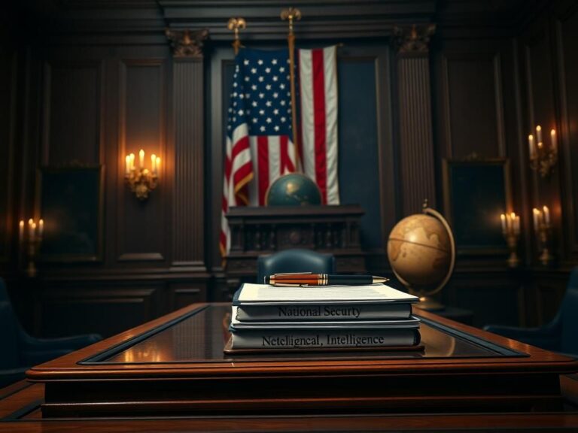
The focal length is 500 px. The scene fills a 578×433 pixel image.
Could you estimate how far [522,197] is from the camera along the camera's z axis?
608 cm

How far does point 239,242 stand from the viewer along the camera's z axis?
17.7 feet

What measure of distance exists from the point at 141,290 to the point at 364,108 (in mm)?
3488

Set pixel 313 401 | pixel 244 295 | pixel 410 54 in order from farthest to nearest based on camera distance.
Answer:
pixel 410 54 → pixel 244 295 → pixel 313 401

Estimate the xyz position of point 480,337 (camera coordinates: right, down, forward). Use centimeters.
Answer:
(48, 30, 124)

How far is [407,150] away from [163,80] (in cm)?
312

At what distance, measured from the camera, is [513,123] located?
6195 millimetres

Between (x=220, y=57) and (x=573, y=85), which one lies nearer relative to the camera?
(x=573, y=85)

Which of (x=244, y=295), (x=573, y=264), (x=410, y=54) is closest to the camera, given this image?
(x=244, y=295)

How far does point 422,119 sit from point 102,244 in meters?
4.13

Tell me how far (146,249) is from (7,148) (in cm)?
196

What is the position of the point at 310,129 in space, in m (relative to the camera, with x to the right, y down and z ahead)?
(0.26, -1.06, 6.11)

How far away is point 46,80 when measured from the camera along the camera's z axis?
6.22 metres

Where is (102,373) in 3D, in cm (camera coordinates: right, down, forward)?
(-33, 28, 89)

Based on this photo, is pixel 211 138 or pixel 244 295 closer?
pixel 244 295

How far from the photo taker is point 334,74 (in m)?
6.13

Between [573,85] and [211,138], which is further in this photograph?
[211,138]

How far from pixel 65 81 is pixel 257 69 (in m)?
2.43

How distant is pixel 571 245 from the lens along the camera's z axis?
5.11m

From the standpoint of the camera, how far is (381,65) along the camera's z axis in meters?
6.24

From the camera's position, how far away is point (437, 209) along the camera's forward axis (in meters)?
6.04

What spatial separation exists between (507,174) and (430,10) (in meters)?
2.20

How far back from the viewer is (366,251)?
19.5ft
